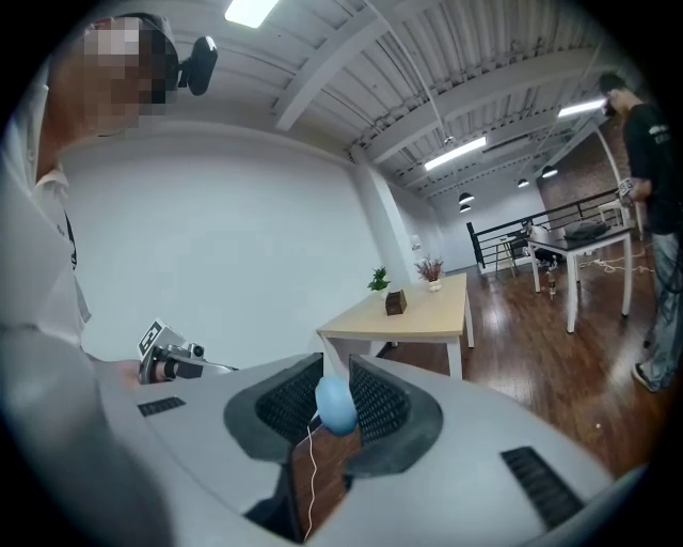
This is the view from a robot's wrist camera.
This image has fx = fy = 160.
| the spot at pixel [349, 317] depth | 1.22 m. |
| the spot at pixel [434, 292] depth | 1.04 m. |
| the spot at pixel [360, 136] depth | 1.83 m. |
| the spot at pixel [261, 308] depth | 0.96 m. |
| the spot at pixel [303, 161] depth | 1.45 m. |
